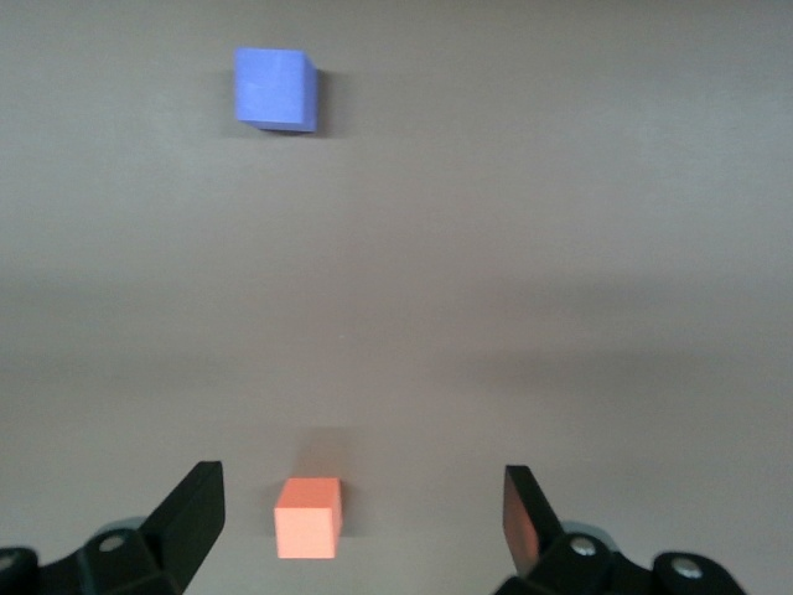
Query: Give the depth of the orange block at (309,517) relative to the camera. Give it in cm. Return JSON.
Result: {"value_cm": 52.3}
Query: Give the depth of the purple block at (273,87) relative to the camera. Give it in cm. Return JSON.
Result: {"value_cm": 41.4}
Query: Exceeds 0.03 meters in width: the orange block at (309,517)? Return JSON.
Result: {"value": true}
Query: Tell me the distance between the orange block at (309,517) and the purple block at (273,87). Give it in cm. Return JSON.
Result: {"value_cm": 43.7}
